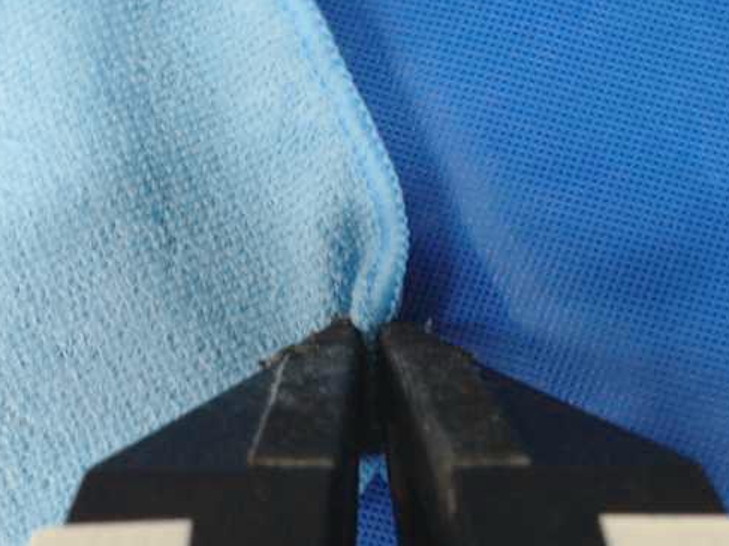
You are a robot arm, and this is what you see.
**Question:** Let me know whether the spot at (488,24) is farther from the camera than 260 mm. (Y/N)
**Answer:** N

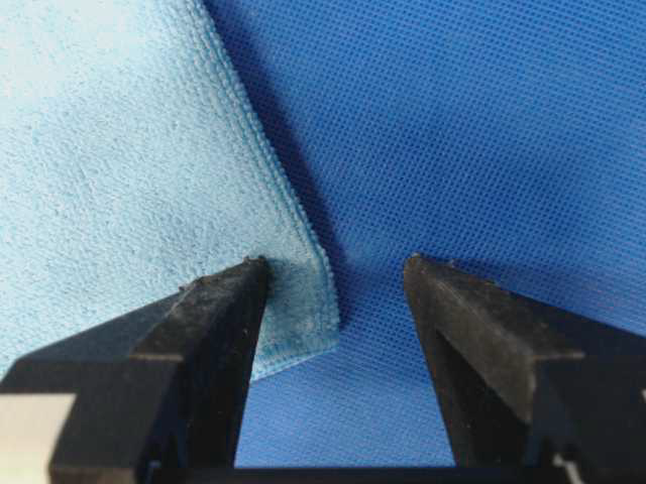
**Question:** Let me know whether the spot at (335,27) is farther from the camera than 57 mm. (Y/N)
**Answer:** Y

